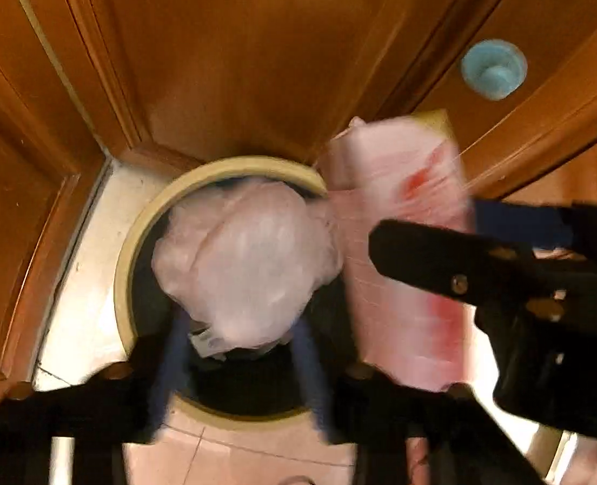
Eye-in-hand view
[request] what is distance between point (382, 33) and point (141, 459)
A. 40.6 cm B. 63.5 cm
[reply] B
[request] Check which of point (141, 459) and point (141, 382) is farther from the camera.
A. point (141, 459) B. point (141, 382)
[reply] A
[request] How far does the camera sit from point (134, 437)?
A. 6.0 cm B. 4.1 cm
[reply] A
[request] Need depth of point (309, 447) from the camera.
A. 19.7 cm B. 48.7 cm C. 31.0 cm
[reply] B
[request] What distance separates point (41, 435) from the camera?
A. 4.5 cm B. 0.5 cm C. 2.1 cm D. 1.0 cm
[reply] A
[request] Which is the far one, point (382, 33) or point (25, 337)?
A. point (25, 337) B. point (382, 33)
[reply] A
